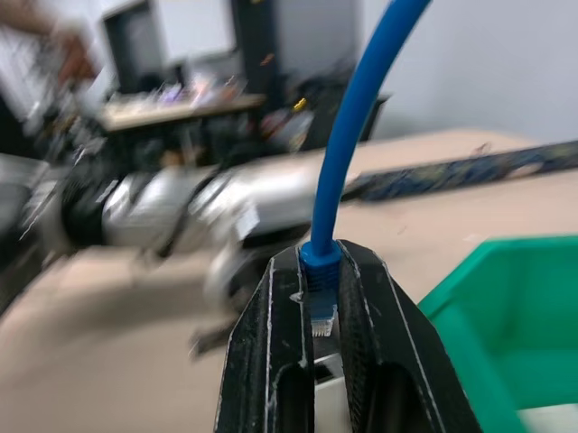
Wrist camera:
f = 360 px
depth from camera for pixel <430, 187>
46.1cm
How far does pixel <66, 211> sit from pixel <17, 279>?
5.7cm
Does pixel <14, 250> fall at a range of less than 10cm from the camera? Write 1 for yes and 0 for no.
0
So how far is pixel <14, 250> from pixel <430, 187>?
43.9cm
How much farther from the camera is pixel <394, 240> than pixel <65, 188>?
9.2cm
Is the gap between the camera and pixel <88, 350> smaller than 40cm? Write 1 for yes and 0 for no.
1
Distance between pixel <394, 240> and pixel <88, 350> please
28.5cm
